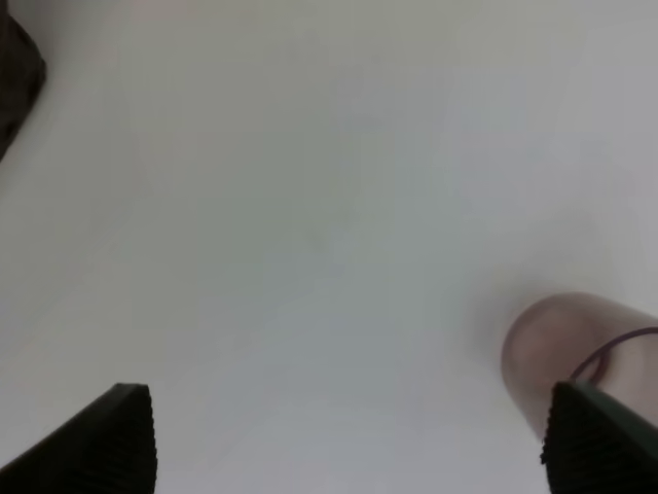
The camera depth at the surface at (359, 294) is 12 in.
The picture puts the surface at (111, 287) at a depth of 12 in.
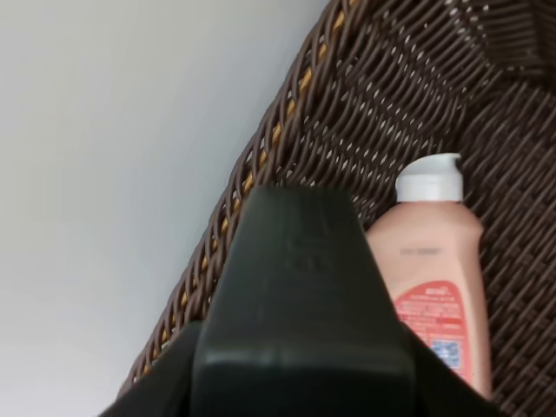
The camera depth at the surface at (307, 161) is 8 in.
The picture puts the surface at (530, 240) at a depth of 9 in.
